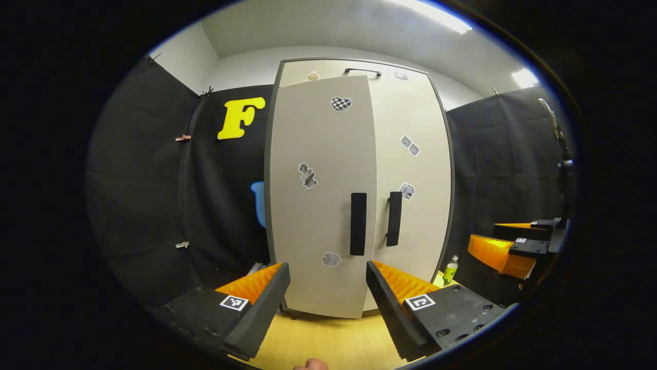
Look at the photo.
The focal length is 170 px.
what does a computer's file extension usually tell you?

the file's type or format

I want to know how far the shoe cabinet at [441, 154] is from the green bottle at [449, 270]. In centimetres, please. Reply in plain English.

A straight line from the shoe cabinet at [441, 154] to the green bottle at [449, 270] would be 66.0 centimeters long.

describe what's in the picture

A fisheye view of a pale cabinet with dark handles and stickers on its doors, with black curtains around it and gripper fingers with orange parts in front.

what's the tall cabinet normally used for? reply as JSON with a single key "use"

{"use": "storing things behind closed doors"}

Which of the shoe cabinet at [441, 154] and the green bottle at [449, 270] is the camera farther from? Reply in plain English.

From the camera's viewpoint, the farther of the shoe cabinet at [441, 154] and the green bottle at [449, 270] is the green bottle.

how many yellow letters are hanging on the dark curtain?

just one

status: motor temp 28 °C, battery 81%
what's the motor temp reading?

28 °C

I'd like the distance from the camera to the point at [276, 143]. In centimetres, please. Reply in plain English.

The distance between the lens and the point at [276, 143] is 38.5 centimeters.

